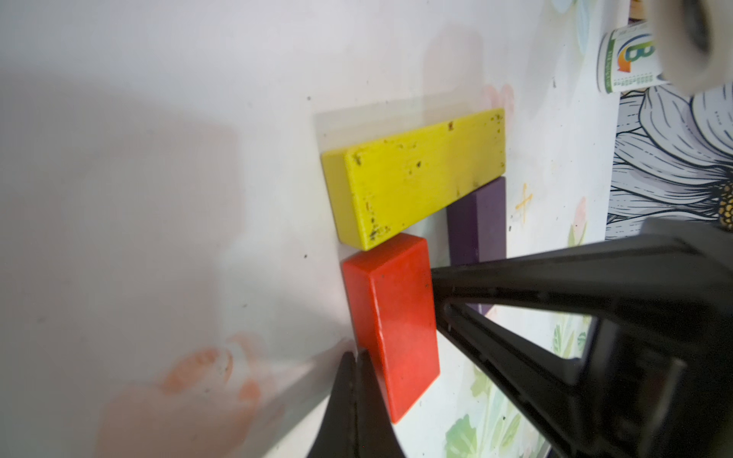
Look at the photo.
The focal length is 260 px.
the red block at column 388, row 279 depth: 8.3 cm
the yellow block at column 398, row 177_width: 2.7 cm
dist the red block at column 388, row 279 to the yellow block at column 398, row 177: 3.1 cm
